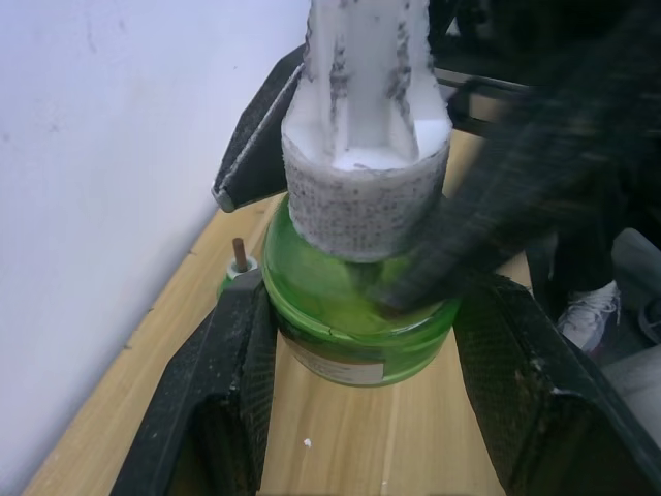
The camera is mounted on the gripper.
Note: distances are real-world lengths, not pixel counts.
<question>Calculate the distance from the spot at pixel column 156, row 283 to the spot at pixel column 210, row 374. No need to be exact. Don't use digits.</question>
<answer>Thirty-one centimetres.</answer>
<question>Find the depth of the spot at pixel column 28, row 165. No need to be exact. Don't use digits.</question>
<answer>Twenty-two centimetres.</answer>
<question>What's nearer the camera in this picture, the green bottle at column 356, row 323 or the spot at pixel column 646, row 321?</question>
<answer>The green bottle at column 356, row 323.</answer>
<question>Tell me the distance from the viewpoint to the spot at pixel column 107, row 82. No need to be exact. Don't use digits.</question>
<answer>Twenty-six centimetres.</answer>
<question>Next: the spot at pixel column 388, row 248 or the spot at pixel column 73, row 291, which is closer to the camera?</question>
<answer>The spot at pixel column 388, row 248.</answer>
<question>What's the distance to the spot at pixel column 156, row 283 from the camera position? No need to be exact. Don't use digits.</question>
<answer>Thirty-four centimetres.</answer>
